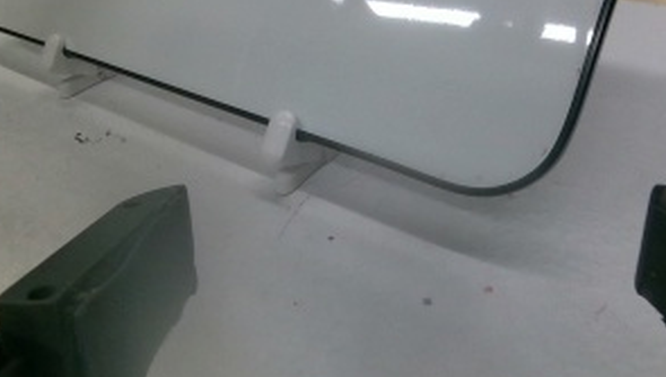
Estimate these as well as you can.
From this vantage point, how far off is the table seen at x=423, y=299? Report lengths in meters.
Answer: Roughly 0.170 m.
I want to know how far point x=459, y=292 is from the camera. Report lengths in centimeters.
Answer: Depth: 17.0 cm.
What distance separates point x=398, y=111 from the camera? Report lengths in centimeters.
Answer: Approximately 18.0 cm.
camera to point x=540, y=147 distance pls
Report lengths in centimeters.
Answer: 15.6 cm from the camera.
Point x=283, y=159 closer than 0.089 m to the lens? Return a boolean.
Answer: false
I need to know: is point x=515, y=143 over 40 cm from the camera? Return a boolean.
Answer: false
